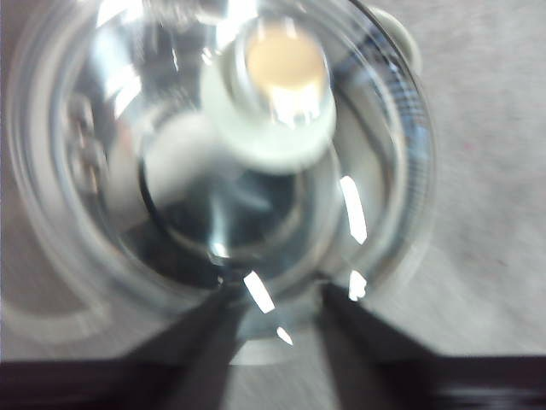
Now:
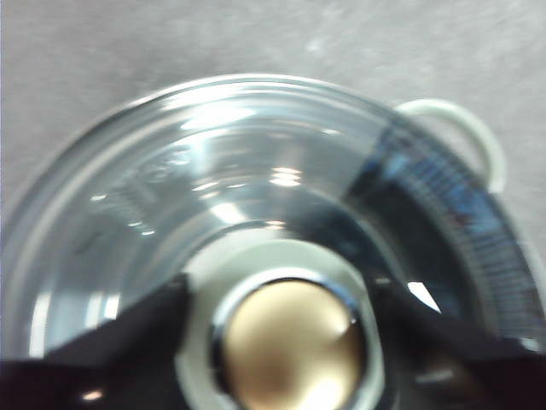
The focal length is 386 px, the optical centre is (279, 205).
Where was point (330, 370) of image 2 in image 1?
[314, 83]
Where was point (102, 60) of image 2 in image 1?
out of view
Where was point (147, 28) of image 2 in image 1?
out of view
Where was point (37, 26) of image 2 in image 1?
out of view
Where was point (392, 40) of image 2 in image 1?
out of view
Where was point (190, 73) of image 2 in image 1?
out of view
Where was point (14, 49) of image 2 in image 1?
out of view
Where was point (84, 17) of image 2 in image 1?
out of view
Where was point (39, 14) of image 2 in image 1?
out of view
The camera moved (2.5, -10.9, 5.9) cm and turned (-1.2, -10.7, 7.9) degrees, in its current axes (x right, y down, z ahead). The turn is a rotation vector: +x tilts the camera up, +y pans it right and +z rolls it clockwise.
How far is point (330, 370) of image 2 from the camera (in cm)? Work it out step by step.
In image 1: (314, 83)
Lens distortion: small
Corrected for the turn = (314, 83) rotated by (1.2, 10.7, -7.9) degrees = (370, 61)
Disparity in y = 61 - 370 = -309 px
Pixels from centre = 61 - 205 = -144 px
Depth = (focal length * move down - pixels from centre * move ahead) / disparity = (386 * (-10.9) - (-144) * 5.9) / (-309) = (-4207.4 - (-849.6)) / (-309) = -3357.8 / (-309) = 10.9 cm
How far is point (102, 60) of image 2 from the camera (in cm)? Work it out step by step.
In image 1: out of view, so can't triangulate
Depth ~ 34.0 cm
